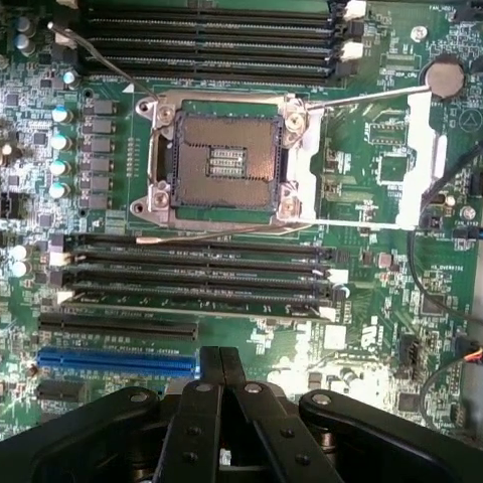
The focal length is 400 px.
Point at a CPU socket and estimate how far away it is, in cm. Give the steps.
Position in the image: (220, 162)
Edges: (172, 158), (279, 164)
Apparent size = √((279 - 172)² + (164 - 158)²) = 107 px
Real size ≈ 5.8 cm
Distance from the camera = focal length · real size / apparent size = 400 · 5.8 / 107 = 21.7 cm
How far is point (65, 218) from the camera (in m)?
0.23
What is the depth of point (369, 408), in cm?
9.7
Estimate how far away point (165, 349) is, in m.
0.23
